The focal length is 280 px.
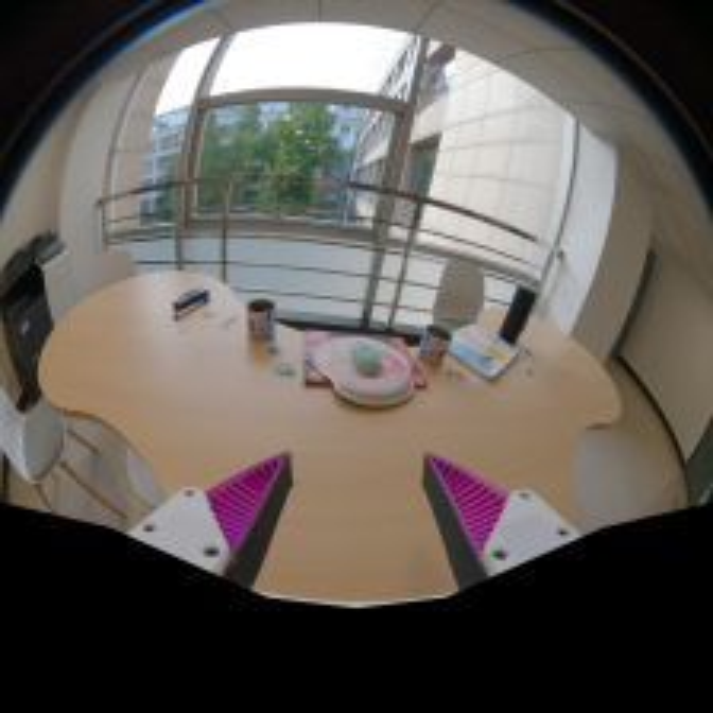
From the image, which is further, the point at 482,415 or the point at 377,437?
the point at 482,415

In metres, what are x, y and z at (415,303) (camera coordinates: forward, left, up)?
(2.130, -0.457, 0.405)

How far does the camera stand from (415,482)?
0.421 meters

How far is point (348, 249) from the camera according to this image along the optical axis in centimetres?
186.2

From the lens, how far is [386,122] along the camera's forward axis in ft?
4.462

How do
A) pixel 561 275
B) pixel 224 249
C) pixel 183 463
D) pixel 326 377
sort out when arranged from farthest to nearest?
pixel 561 275
pixel 224 249
pixel 326 377
pixel 183 463

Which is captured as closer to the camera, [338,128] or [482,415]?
[482,415]

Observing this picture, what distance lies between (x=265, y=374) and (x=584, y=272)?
2353 millimetres

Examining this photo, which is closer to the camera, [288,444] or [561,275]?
[288,444]

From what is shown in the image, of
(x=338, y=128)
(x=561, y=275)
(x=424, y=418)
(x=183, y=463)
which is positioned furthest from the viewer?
(x=561, y=275)

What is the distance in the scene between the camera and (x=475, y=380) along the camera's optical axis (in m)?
0.687

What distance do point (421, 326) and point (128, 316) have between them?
2033 mm

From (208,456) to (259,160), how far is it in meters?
1.847

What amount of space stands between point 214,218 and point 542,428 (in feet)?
7.211

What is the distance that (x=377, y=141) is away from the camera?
1.445 metres

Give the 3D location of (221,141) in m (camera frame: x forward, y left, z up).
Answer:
(1.308, 0.949, 1.495)

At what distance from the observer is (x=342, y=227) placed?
179.0cm

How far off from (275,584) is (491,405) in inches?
23.16

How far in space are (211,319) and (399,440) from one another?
1.943ft

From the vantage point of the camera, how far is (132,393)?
0.436 m

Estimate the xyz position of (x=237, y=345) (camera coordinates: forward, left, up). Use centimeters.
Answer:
(63.7, 29.2, 2.5)

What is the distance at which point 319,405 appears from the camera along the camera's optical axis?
1.740 ft

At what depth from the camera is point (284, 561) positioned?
27.9 centimetres
